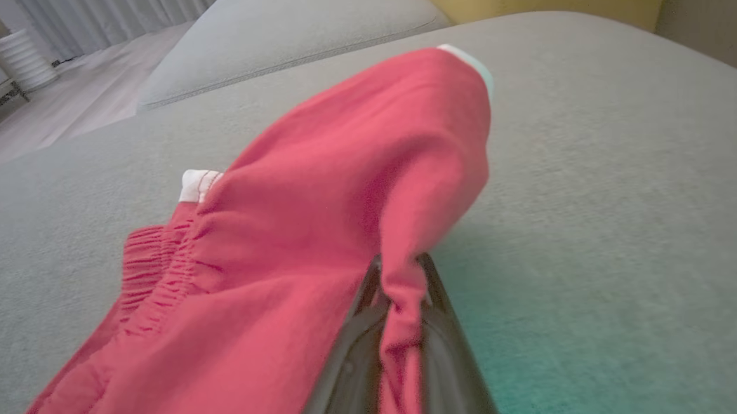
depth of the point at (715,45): 47cm
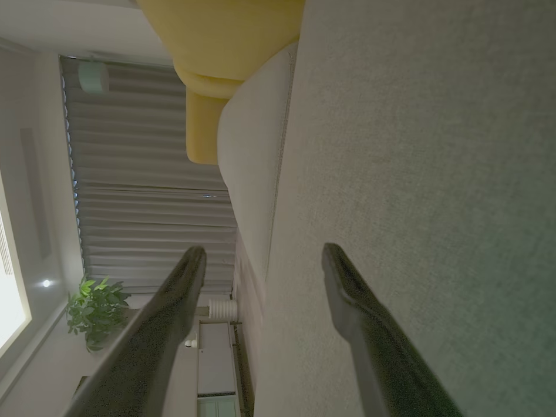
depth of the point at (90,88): 271cm
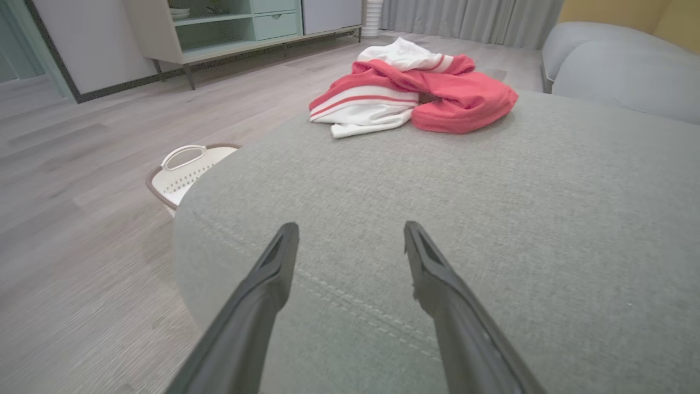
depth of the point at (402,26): 343cm
